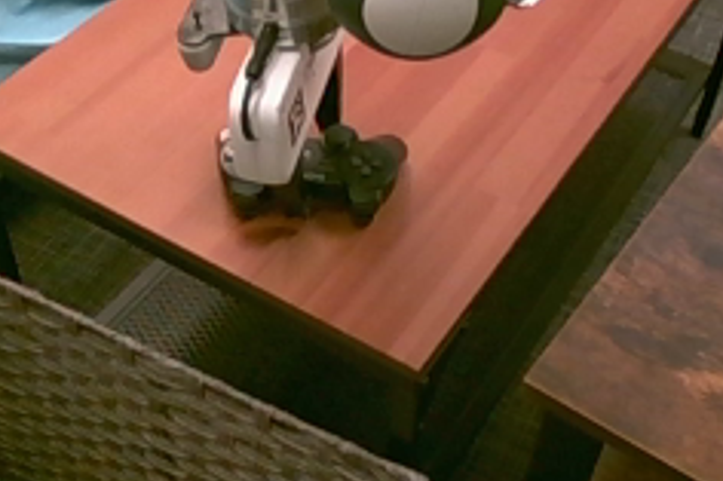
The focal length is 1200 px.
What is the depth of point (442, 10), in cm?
64.4
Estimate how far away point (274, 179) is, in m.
0.790
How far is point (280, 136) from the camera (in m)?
0.769
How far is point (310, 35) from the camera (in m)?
0.771
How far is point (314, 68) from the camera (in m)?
0.819
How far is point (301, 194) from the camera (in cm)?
87.4
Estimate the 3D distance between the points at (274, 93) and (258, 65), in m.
0.020
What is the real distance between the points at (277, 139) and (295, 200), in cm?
12.4
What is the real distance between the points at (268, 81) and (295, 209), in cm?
15.9
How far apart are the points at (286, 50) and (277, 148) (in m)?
0.065
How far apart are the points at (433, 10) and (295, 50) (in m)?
0.162
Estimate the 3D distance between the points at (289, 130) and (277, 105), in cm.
3.5
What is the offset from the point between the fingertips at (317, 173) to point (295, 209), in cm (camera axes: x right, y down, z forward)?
-1.2, 2.9, -4.1
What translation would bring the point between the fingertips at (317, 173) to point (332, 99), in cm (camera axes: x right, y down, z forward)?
1.3, -5.6, -1.0
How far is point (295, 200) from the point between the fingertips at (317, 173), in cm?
6.0
